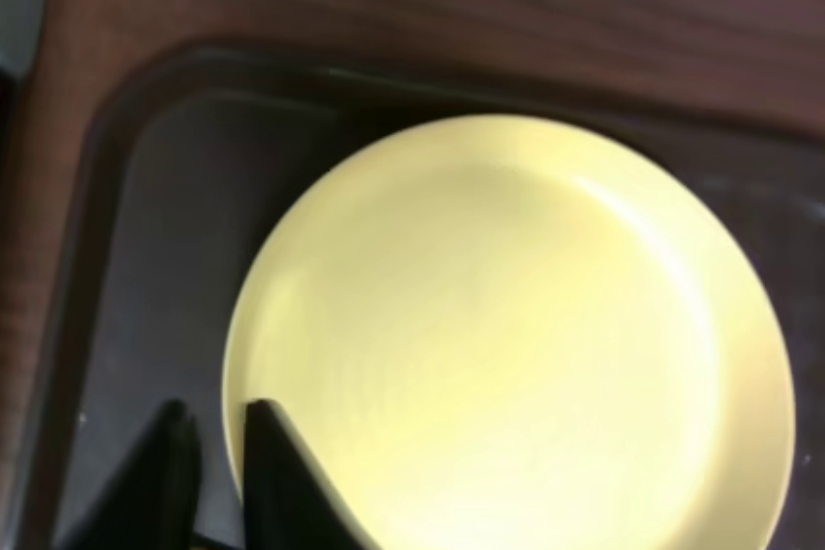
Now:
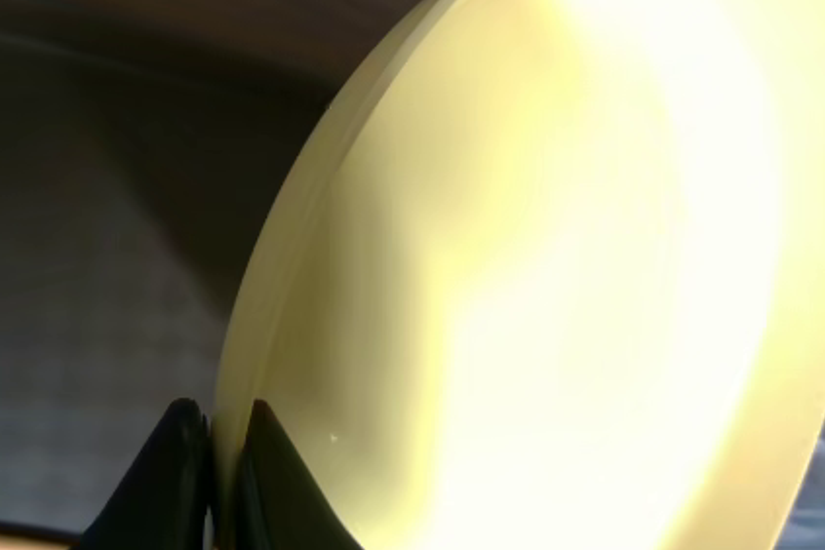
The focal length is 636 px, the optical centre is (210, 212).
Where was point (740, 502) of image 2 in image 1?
out of view
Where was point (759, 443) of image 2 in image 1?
out of view
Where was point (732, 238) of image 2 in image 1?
out of view
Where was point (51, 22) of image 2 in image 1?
[347, 85]
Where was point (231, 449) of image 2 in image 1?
on the gripper
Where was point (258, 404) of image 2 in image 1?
on the gripper
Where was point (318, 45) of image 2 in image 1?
[654, 79]
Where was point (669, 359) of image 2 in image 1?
out of view
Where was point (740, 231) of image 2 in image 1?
out of view
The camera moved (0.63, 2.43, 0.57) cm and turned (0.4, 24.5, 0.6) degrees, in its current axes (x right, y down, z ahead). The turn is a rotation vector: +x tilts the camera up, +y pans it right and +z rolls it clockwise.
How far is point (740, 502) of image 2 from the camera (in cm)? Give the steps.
Same point in image 1: out of view, so can't triangulate
Depth by eye ≈ 16.5 cm
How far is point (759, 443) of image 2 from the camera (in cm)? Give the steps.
Same point in image 1: out of view, so can't triangulate
Depth by eye ≈ 16.4 cm
